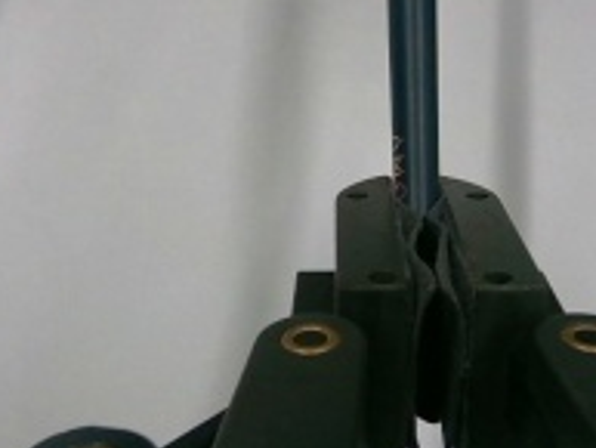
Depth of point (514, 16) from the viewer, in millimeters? Around 192 millimeters.
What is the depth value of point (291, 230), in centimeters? Around 16.1 centimeters.
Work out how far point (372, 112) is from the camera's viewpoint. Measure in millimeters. Around 177 millimeters.
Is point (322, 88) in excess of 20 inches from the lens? Nope.
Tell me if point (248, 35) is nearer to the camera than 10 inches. Yep.
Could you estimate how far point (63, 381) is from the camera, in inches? Around 5.7 inches.
